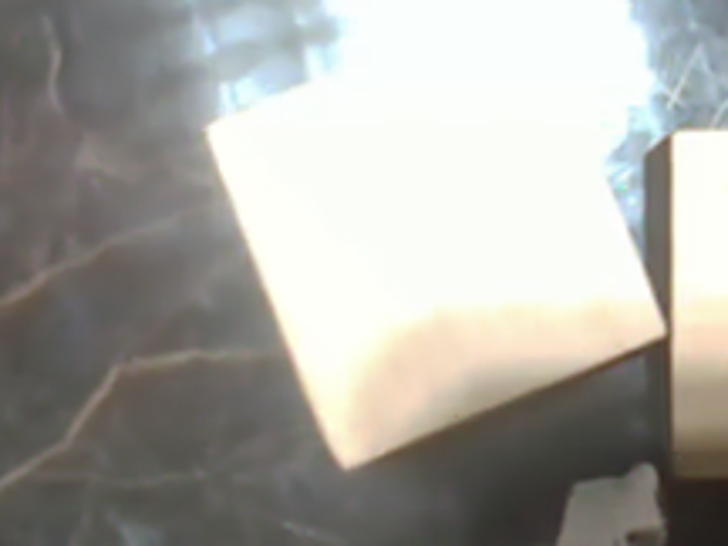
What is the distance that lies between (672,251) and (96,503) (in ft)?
0.355

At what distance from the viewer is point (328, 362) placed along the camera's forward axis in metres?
0.208

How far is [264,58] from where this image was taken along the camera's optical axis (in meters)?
0.256

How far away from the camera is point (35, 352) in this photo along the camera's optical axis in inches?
10.27

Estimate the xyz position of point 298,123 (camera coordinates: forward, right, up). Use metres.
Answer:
(0.208, -0.009, 0.020)

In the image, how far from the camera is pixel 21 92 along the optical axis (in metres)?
0.260

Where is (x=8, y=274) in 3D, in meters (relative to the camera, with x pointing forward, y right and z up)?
(0.261, -0.056, 0.000)

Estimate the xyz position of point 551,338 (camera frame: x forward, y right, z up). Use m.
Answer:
(0.205, 0.025, -0.009)

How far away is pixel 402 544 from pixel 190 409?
0.134 feet

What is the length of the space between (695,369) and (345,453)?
0.048 m

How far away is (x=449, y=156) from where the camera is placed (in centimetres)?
20.6

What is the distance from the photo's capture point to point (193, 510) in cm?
25.9

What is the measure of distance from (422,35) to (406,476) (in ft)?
0.239

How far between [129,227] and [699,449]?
10.4 centimetres

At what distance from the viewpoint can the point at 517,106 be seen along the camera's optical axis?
0.674ft

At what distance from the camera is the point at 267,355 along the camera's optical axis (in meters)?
0.258

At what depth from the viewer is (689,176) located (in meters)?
0.203
